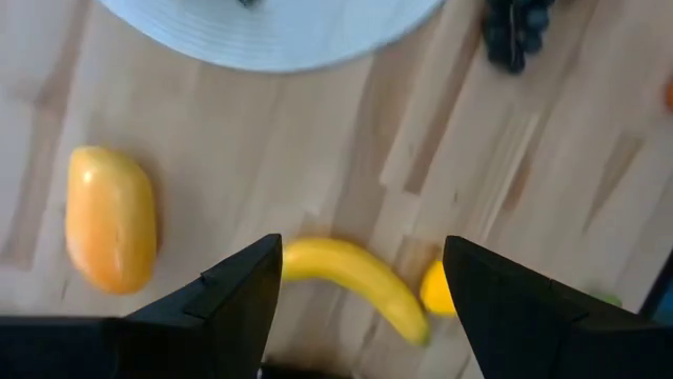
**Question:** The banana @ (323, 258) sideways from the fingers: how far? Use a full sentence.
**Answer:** The left/right displacement of the banana @ (323, 258) relative to the tool tip is 2.4 cm left.

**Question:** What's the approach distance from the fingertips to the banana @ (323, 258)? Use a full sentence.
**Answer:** Only counting the approach direction, the banana @ (323, 258) is forward of the fingertip plane by 16.5 cm.

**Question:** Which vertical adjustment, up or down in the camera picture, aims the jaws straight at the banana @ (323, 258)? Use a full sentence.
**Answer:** In the camera picture, the vertical way to aim at the banana @ (323, 258) is down.

